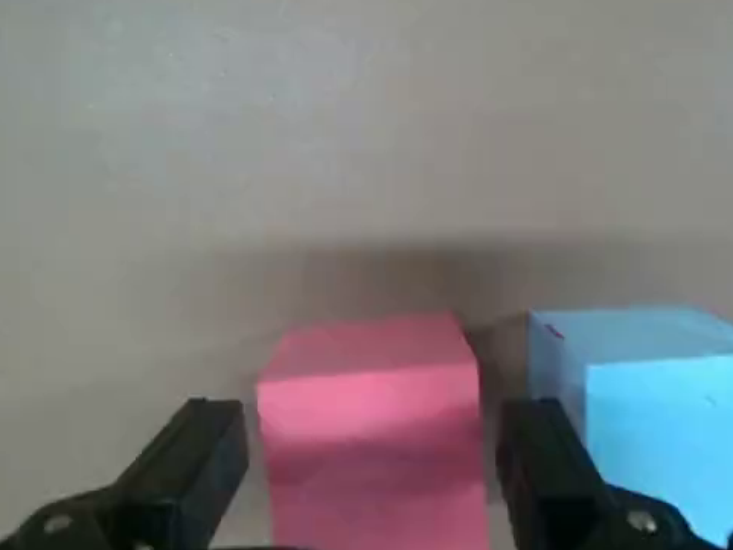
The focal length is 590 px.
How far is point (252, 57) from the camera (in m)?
0.201
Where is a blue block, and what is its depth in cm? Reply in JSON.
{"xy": [675, 398], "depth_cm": 16.4}
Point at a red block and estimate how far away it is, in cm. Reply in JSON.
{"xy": [368, 404], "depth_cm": 15.4}
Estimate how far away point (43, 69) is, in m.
0.196
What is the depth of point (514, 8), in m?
0.207
